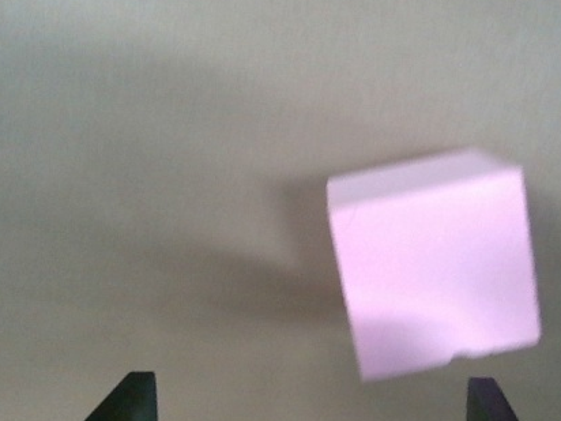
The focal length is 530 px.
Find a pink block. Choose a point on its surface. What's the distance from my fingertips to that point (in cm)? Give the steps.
Where the fingertips would meet: pixel (312, 403), depth ≈ 16.4 cm
Pink block: pixel (430, 232), depth ≈ 17.0 cm
Ahead = object depth − fingertip depth = 17.0 − 16.4 = 0.6 cm
Right of the fingertips ≈ 3.8 cm
Down from the fingertips ≈ -5.3 cm
Distance = √(ahead² + right² + down²) = √(0.6² + 3.8² + (-5.3)²) = 6.5 cm
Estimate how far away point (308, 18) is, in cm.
20.6
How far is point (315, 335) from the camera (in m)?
0.234
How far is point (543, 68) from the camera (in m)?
0.214
